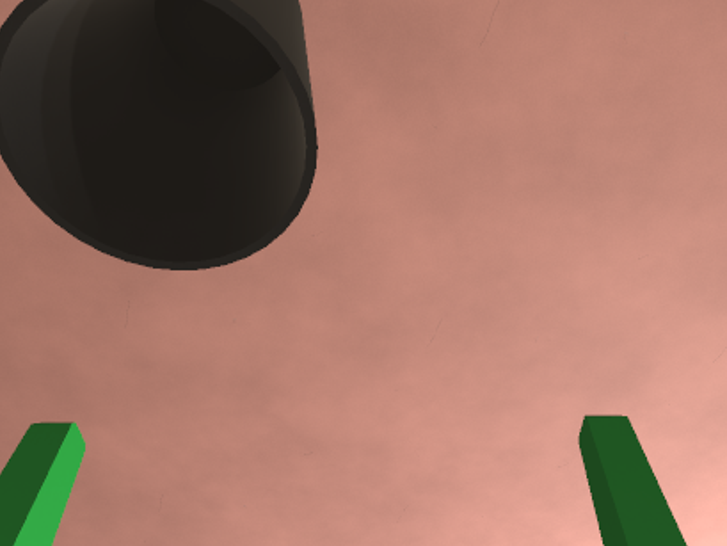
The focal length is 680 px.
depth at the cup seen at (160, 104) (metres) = 0.25
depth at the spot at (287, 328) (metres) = 0.35
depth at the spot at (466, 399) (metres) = 0.38
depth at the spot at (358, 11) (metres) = 0.26
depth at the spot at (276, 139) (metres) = 0.23
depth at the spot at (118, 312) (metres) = 0.35
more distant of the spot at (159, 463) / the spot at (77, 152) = spot at (159, 463)
